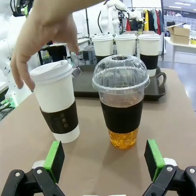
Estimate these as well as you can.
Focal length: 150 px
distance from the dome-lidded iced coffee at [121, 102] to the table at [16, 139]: 12 inches.
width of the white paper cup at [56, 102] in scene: 3 inches.
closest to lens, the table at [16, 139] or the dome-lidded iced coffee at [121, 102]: The dome-lidded iced coffee.
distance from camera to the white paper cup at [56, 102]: 10 inches.
